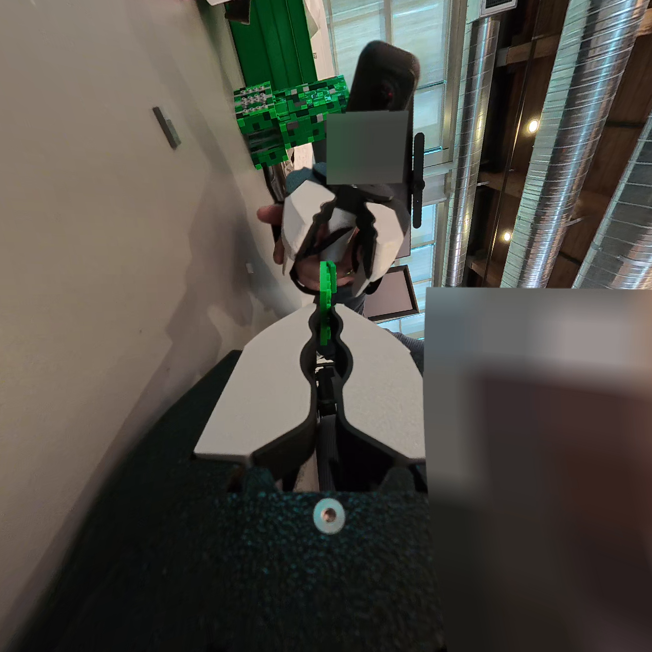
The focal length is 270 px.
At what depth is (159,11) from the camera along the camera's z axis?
16.3cm

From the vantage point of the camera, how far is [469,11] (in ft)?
8.60

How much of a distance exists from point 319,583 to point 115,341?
0.07m

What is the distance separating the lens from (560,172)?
2.20 metres

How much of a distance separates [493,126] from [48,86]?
4730 mm

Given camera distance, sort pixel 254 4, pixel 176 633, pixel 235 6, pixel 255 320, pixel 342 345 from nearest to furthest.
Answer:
pixel 176 633 < pixel 342 345 < pixel 255 320 < pixel 235 6 < pixel 254 4

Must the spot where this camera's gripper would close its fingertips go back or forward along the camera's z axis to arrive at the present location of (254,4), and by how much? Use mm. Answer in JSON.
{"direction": "forward", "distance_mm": 309}

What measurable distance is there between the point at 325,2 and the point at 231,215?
14.394ft

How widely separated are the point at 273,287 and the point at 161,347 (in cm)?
23.7

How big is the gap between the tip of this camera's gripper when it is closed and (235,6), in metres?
0.36

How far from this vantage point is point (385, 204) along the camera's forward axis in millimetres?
219

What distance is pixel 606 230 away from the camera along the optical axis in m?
2.01

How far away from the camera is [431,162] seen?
397.9 centimetres

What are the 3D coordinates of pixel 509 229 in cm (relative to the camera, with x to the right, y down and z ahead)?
(239.5, -126.3, 357.6)

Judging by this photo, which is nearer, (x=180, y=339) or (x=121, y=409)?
(x=121, y=409)

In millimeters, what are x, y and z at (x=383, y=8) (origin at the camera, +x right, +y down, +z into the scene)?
(638, -3515, 3030)

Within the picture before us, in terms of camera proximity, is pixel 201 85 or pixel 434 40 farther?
pixel 434 40

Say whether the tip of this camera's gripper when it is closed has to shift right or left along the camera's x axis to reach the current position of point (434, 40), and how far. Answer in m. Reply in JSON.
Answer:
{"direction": "right", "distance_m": 1.281}

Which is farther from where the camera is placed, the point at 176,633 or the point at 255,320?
the point at 255,320

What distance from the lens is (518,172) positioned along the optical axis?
3.22 metres

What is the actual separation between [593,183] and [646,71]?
0.80 m

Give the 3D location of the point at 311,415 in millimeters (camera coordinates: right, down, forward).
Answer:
(-4, 24, 73)

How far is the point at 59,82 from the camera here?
0.08 m

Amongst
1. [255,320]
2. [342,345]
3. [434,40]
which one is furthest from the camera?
[434,40]

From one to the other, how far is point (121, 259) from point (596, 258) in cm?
301.2

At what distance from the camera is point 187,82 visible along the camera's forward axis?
18.4 centimetres

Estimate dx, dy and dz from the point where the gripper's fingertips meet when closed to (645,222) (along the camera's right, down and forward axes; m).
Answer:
(2.054, -0.654, 1.615)
